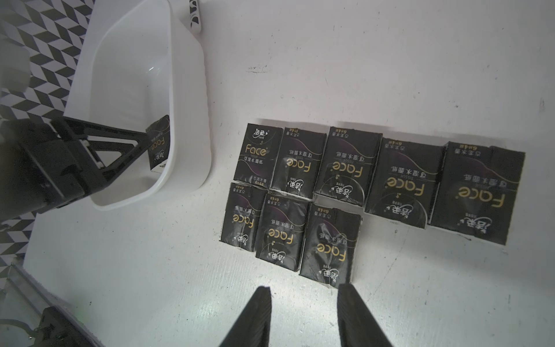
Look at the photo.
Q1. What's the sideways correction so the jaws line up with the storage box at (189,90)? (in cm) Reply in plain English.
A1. 12.2 centimetres left, roughly.

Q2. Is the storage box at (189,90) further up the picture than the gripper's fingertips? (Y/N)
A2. Y.

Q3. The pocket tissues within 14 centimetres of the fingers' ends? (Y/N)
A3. Y.

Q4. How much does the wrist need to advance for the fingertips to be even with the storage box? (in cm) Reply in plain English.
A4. 18.7 centimetres forward.

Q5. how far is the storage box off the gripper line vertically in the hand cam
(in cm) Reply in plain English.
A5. Around 7.3 centimetres up, I think.

